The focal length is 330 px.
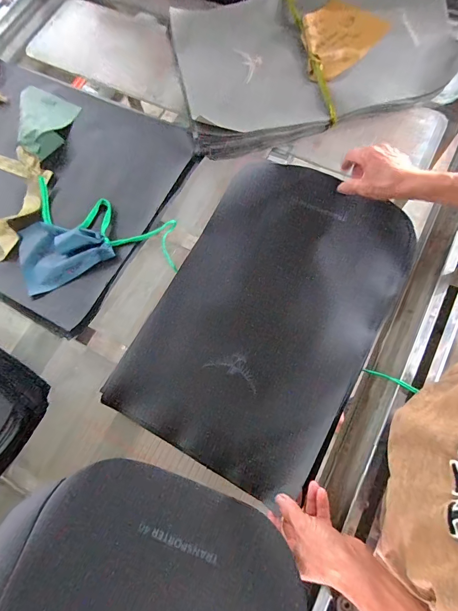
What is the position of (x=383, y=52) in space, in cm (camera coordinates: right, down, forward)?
(28.1, -45.9, 60.8)

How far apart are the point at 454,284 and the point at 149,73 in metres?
0.691

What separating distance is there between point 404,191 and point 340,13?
455 millimetres

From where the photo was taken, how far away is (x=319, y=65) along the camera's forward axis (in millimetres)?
609

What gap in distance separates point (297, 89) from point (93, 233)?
45.1 cm

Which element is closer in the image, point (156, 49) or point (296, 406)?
point (296, 406)

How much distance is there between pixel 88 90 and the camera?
697mm

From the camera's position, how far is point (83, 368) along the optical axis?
0.524 m

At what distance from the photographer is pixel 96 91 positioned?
70.0 centimetres

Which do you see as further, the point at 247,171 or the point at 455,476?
the point at 247,171

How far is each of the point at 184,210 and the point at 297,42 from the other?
386mm

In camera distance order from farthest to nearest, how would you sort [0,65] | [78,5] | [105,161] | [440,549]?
1. [78,5]
2. [0,65]
3. [105,161]
4. [440,549]

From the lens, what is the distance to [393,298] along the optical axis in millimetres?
526

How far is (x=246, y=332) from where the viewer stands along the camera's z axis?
538 mm

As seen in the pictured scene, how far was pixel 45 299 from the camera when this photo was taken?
54.4cm

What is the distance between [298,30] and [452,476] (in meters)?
0.752

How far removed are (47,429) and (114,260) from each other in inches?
11.07

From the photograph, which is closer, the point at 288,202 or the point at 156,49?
the point at 288,202

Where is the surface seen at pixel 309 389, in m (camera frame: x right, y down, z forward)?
(0.119, 0.124, 0.495)

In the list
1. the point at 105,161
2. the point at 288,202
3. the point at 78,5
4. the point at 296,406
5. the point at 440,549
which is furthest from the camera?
the point at 78,5

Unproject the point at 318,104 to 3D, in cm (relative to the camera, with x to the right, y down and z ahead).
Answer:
(15.8, -35.3, 58.9)

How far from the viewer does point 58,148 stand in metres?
0.653

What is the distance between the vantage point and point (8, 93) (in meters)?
0.694
